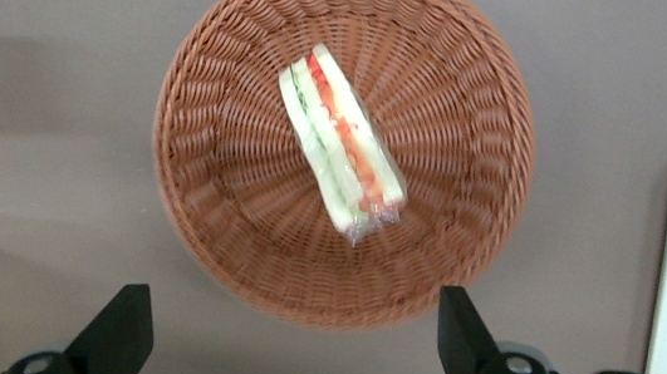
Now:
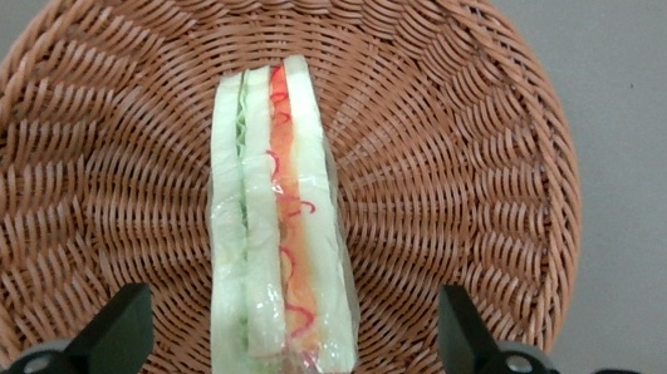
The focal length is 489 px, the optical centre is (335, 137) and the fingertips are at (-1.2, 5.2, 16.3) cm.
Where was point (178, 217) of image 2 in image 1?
[281, 168]
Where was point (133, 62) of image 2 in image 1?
[222, 83]
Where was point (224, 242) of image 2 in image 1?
[315, 158]
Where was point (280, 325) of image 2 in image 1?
[358, 185]
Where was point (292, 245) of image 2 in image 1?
[351, 148]
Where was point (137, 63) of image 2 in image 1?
[224, 83]
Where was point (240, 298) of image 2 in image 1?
[334, 181]
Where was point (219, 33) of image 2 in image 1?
[266, 47]
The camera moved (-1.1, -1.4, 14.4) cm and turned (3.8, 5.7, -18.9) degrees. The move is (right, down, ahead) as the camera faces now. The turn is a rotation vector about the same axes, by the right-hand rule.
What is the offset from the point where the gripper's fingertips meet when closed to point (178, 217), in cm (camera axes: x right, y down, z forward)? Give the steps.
Match in image 1: (281, 168)
Lens distortion: small
With the camera's turn undone = (281, 168) rotated by (-3.8, -5.7, 18.9) degrees = (219, 173)
Disparity in y = 173 - 217 = -44 px
Pixels from centre = 173 - 137 = 36 px
Depth = (focal length * move down - pixels from centre * move ahead) / disparity = (489 * (-1.4) - 36 * 14.4) / (-44) = (-684.6 - 518.4) / (-44) = -1203 / (-44) = 27.3 cm
Right of the camera = (x - centre x) * depth / focal length = (178 - 335) * 27.3 / 489 = -8.8 cm
Down from the camera = (y - centre y) * depth / focal length = (217 - 137) * 27.3 / 489 = 4.5 cm
From the fingertips = (right, down, depth) - fingertips = (-8.8, 4.5, 27.3) - (-1.2, 5.2, 16.3) = (-7.6, -0.7, 11.0) cm
Would the fingertips close on that exact spot? no
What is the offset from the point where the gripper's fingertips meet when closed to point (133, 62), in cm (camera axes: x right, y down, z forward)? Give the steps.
Match in image 1: (222, 83)
Lens distortion: small
With the camera's turn undone = (222, 83) rotated by (-3.8, -5.7, 18.9) degrees = (190, 72)
Disparity in x = 190 - 133 = 57 px
Pixels from centre = 190 - 335 = -145 px
Depth = (focal length * move right - pixels from centre * move ahead) / disparity = (489 * (-1.1) - (-145) * 14.4) / 57 = (-537.9 - (-2088)) / 57 = 1550.1 / 57 = 27.2 cm
Right of the camera = (x - centre x) * depth / focal length = (133 - 335) * 27.2 / 489 = -11.2 cm
Down from the camera = (y - centre y) * depth / focal length = (62 - 137) * 27.2 / 489 = -4.2 cm
From the fingertips = (right, down, depth) - fingertips = (-11.2, -4.2, 27.2) - (-1.2, 5.2, 16.3) = (-10.0, -9.4, 10.9) cm
Would the fingertips close on that exact spot? no
